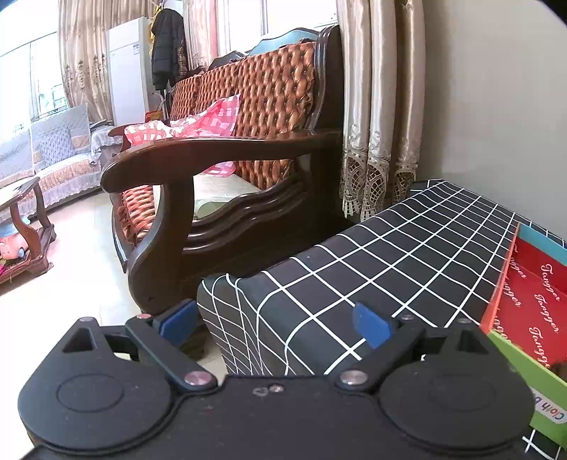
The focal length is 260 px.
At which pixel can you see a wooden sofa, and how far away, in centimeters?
(227, 156), 48.5 centimeters

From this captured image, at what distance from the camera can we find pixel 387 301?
227 mm

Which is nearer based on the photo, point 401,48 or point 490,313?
point 490,313

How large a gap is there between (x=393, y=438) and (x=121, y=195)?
3.232 feet

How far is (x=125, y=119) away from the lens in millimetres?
2106

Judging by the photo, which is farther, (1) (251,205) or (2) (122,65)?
(2) (122,65)

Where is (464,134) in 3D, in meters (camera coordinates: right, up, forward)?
(0.423, 0.241, 0.457)

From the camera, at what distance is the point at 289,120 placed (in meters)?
0.677

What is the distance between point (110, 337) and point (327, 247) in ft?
0.848

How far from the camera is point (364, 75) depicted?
469 millimetres

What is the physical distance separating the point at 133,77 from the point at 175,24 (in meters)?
0.889

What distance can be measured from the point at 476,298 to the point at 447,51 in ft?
1.838

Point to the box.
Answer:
(532,283)

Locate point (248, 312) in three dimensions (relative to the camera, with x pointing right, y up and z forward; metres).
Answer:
(-0.032, -0.074, 0.265)

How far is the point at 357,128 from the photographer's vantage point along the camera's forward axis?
537 mm

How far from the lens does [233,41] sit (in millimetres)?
1190

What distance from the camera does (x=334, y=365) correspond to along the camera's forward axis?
0.181 m

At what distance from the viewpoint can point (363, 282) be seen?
0.252m

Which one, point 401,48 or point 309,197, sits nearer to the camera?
point 401,48
